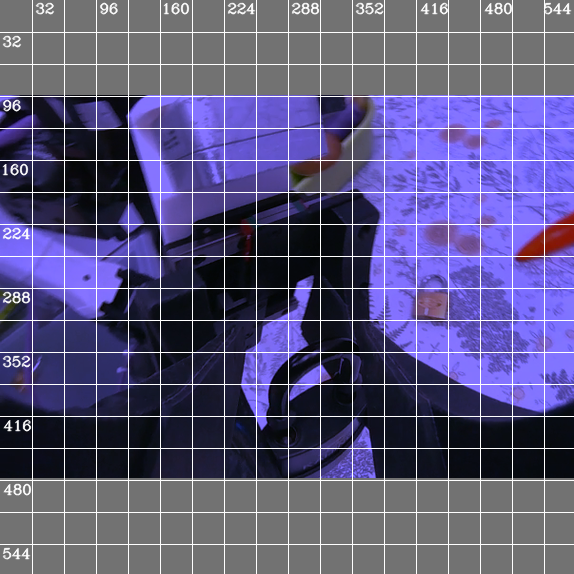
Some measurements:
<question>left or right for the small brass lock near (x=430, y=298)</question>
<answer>right</answer>
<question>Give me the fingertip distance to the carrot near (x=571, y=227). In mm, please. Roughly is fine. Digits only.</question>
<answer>379</answer>
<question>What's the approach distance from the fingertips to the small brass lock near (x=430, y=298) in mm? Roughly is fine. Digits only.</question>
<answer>185</answer>
